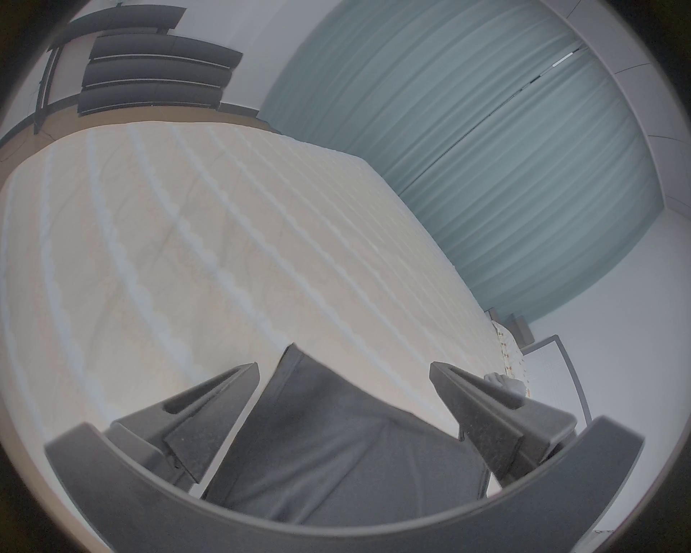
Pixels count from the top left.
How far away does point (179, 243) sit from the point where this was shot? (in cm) Approximately 15.4 cm.
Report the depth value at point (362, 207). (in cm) I'd say 53.5 cm.
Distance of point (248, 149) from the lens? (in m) Close to 0.321 m.
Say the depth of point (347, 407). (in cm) Depth: 17.8 cm.
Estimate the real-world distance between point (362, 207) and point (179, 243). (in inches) They're about 18.6 in apart.
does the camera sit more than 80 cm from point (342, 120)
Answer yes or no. yes
